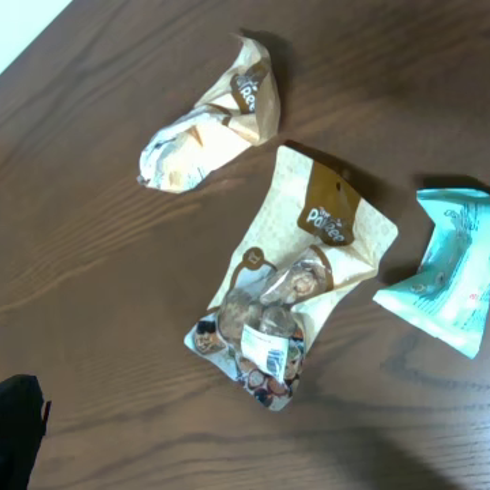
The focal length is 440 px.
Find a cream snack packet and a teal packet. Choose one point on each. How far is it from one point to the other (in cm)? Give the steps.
Cream snack packet: at (320, 237), depth: about 39.6 cm
Teal packet: at (441, 300), depth: about 31.8 cm
Offset in the image plane: about 8.9 cm
Depth offset = 39.6 - 31.8 = 7.8 cm
Distance = sqrt(offset in the image plane^2 + depth offset^2) = sqrt(8.9^2 + 7.8^2) = 11.8 cm
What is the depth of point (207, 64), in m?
0.481
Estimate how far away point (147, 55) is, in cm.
52.4
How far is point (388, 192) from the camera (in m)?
0.383
